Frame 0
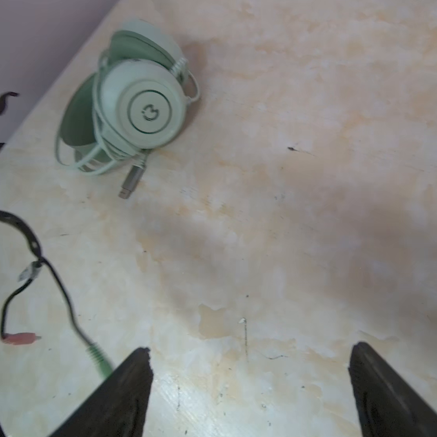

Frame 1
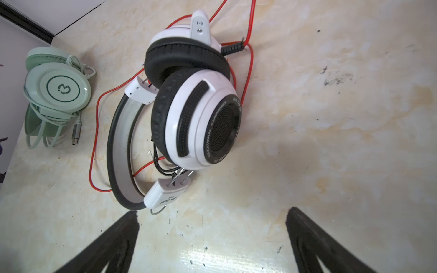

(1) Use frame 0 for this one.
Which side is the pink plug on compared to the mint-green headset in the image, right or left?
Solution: Left
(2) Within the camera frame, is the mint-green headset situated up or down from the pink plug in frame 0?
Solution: Up
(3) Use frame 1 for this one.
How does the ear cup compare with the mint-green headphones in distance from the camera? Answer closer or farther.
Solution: Closer
